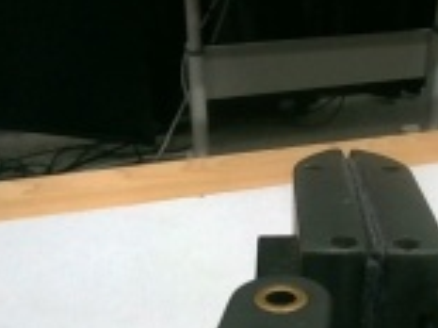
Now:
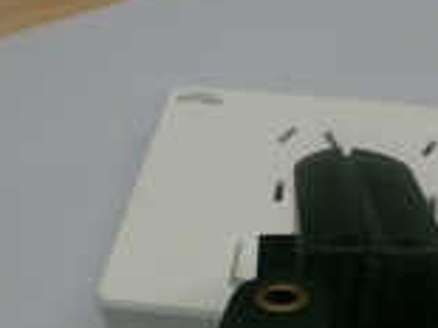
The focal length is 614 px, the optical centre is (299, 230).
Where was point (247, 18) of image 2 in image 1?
[428, 193]
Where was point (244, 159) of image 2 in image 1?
hidden
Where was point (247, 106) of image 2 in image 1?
hidden
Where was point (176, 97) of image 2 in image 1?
hidden
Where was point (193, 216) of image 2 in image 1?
hidden
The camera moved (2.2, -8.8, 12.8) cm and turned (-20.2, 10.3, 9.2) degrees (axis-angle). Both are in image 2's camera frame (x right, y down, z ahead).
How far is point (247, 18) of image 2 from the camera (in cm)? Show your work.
Same point in image 1: (428, 193)
Lens distortion: small
With the camera's turn undone = (428, 193) rotated by (20.2, -10.3, -9.2) degrees = (295, -48)
Disparity in y = -48 - 18 = -66 px
Pixels from centre = -48 - 230 = -278 px
Depth = (focal length * move down - pixels from centre * move ahead) / disparity = (614 * (-8.8) - (-278) * 12.8) / (-66) = (-5403.2 - (-3558.4)) / (-66) = -1844.8 / (-66) = 28.0 cm
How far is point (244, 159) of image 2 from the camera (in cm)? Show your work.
Same point in image 1: hidden, so can't triangulate
Estimated depth ≈ 18.6 cm
